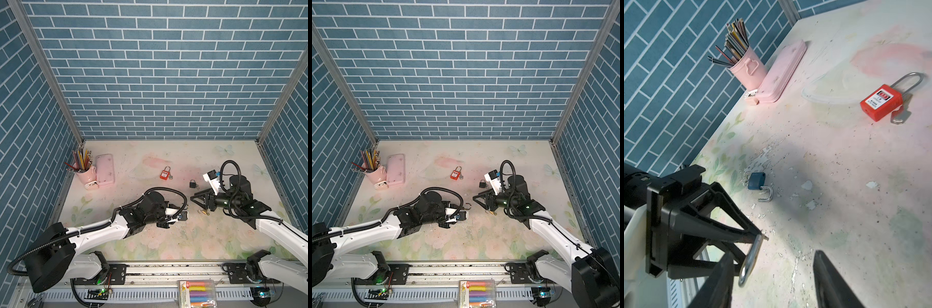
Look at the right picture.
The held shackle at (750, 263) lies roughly 70 mm from the fingertips.
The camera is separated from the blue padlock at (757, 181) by 371 mm.
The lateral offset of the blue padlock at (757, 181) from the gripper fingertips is 25 mm to the left.
